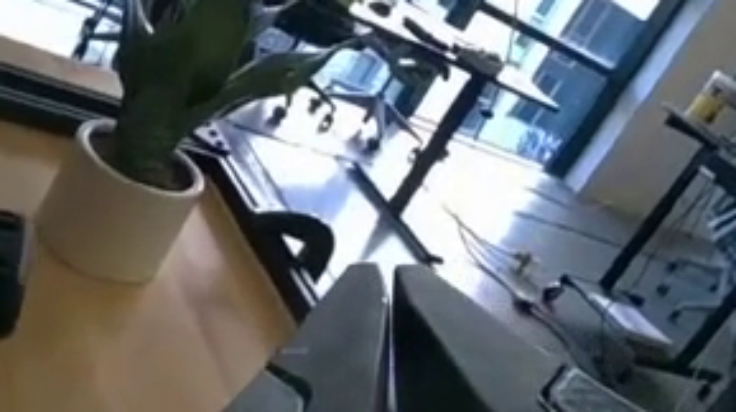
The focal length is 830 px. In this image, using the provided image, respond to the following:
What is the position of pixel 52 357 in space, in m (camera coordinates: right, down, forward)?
(-0.182, 0.087, 0.471)

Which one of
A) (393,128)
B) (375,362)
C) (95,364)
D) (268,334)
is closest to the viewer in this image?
(375,362)

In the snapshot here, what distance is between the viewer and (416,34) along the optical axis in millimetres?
3296

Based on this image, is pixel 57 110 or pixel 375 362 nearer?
pixel 375 362

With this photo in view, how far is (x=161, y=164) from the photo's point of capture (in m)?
0.570

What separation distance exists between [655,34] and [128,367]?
5192mm

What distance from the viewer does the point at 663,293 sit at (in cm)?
423.1

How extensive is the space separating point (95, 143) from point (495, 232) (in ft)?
12.656

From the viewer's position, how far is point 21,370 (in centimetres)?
44.8

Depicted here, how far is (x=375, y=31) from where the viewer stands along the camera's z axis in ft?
10.211

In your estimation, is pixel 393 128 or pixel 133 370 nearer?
pixel 133 370

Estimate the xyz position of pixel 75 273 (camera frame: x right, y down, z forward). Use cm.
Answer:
(-19.9, 4.5, 55.2)

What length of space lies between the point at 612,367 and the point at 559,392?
147.86 inches

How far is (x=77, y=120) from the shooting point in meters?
0.706

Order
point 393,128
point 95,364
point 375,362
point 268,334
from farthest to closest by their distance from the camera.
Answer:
1. point 393,128
2. point 268,334
3. point 95,364
4. point 375,362

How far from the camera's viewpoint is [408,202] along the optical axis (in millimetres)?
3993

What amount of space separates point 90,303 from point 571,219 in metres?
4.905

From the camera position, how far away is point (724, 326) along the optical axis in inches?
155.38

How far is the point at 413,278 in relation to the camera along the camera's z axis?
0.101m

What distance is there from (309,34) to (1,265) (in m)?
2.922

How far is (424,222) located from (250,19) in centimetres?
343.6

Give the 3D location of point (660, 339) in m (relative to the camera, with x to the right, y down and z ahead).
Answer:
(1.309, 0.595, 3.815)

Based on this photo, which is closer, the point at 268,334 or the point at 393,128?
the point at 268,334
